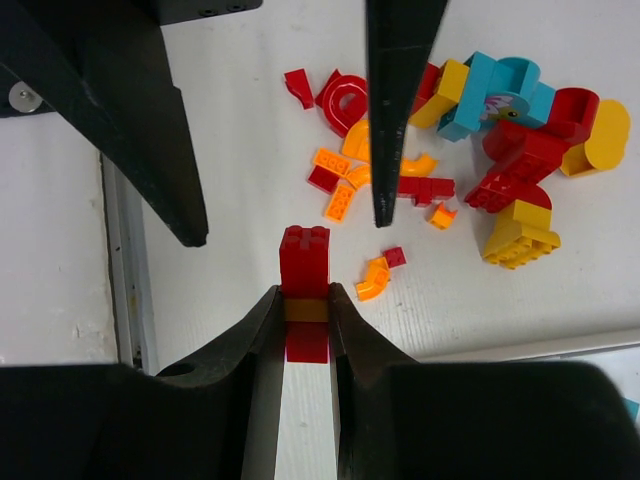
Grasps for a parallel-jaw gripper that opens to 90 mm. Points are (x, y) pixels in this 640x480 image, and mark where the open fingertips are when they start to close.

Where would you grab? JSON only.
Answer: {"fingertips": [[288, 109], [312, 70]]}

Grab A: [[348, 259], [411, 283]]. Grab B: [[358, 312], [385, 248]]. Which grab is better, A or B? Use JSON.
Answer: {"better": "A", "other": "slips"}

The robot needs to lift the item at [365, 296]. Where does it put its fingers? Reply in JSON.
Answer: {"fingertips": [[349, 251], [407, 298]]}

